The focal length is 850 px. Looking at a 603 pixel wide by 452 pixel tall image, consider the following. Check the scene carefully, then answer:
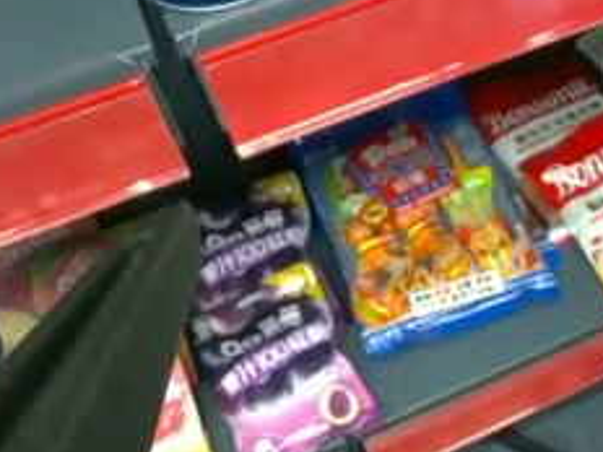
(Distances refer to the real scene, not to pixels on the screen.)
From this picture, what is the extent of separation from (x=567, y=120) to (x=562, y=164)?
5.2 cm

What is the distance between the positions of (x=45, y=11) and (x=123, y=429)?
0.259 metres

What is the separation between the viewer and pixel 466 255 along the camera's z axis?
2.194 feet

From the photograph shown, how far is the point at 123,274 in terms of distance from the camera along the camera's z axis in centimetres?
11.3

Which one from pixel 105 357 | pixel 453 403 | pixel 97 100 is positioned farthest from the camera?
pixel 453 403

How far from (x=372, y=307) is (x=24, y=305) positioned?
0.960ft

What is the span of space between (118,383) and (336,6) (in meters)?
0.231

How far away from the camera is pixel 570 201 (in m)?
0.676

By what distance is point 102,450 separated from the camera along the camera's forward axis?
0.097 meters

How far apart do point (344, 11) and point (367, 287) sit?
1.270 feet

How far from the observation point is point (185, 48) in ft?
1.031

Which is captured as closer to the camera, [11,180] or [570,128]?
[11,180]

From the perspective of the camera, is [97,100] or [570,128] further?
[570,128]

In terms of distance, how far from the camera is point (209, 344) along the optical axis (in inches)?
27.77

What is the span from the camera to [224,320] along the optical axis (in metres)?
0.710

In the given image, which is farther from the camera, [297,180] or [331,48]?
[297,180]

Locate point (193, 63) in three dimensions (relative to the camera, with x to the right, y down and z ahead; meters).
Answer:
(-0.036, -0.056, 0.314)

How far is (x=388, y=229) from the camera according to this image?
0.694 metres

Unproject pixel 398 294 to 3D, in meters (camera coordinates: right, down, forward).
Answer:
(0.077, 0.054, 0.663)

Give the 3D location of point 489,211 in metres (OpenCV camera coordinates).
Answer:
(0.156, -0.012, 0.690)

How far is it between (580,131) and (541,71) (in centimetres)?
9.4

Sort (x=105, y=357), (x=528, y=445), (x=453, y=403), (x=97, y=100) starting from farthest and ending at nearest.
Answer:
(x=528, y=445) → (x=453, y=403) → (x=97, y=100) → (x=105, y=357)

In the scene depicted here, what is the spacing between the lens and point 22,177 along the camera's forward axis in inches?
12.41
